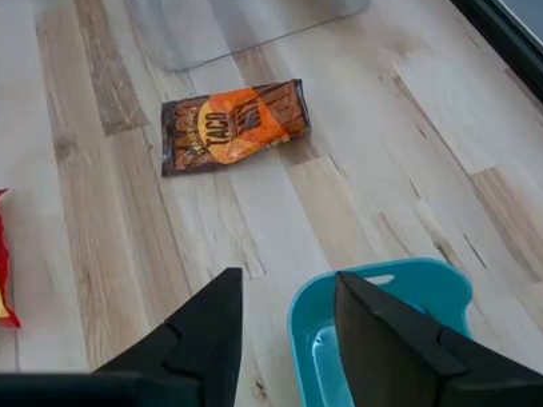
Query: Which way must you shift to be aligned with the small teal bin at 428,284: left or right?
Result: Aligning the TCP with the small teal bin at 428,284 requires a shift to the right.
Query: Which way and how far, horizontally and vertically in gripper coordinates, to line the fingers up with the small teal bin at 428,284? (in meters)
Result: Aligning the claw with the small teal bin at 428,284 in the gripper's frame takes 0.095 meters right and 0.074 meters down.
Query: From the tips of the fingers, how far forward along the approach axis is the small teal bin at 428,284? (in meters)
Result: For the fingertips to be even with the small teal bin at 428,284, the arm must advance 0.129 meters.
